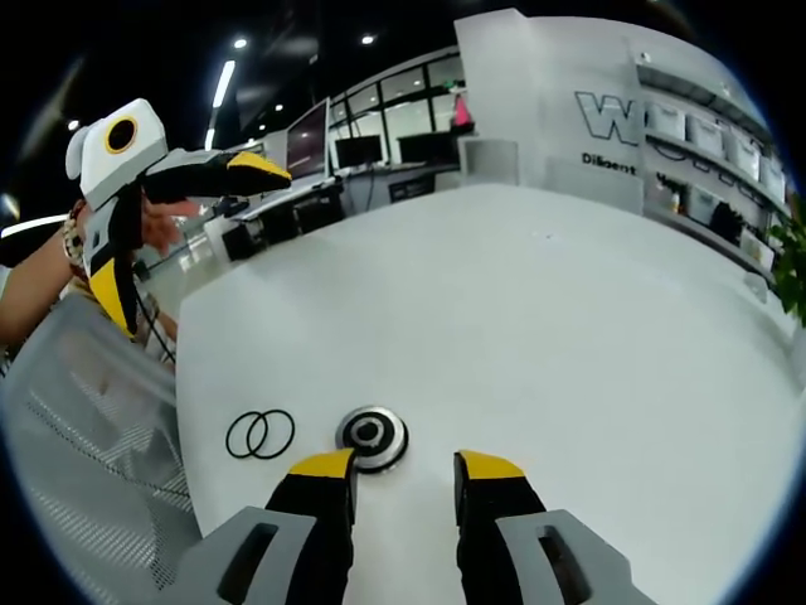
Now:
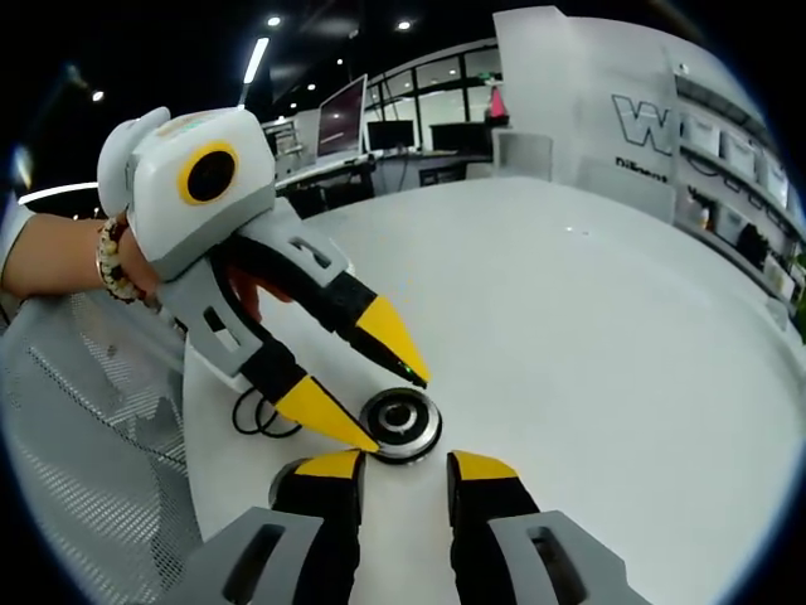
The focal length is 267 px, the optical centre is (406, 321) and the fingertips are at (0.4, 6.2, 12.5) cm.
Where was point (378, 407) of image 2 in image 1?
[350, 425]
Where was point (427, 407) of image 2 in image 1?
[393, 422]
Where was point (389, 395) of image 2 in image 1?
[359, 413]
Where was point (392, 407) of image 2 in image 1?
[362, 424]
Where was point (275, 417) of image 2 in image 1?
[264, 440]
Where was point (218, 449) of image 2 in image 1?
[215, 470]
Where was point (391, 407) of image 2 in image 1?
[361, 424]
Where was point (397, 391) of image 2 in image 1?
[366, 409]
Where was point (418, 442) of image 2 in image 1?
[387, 453]
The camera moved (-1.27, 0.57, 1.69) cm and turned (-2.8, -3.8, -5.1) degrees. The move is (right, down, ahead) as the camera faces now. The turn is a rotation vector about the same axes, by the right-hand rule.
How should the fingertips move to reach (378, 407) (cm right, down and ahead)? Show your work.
Match in image 1: (350, 425)
Lens distortion: too large to triangulate
Estimated depth ≈ 13.5 cm
Right of the camera ≈ -1.5 cm
Down from the camera ≈ 4.5 cm
From the fingertips = (right, down, depth) - fingertips = (-1.5, 4.5, 13.5) - (0.4, 6.2, 12.5) = (-1.9, -1.7, 1.0) cm
Would closing now pinch that exact spot? maybe
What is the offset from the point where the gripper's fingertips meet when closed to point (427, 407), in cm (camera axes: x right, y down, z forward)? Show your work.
Match in image 1: (393, 422)
Lens distortion: too large to triangulate
Estimated depth ≈ 13.1 cm
Right of the camera ≈ 1.1 cm
Down from the camera ≈ 4.4 cm
From the fingertips = (right, down, depth) - fingertips = (1.1, 4.4, 13.1) - (0.4, 6.2, 12.5) = (0.7, -1.8, 0.6) cm
Would closing now pinch that exact spot? maybe
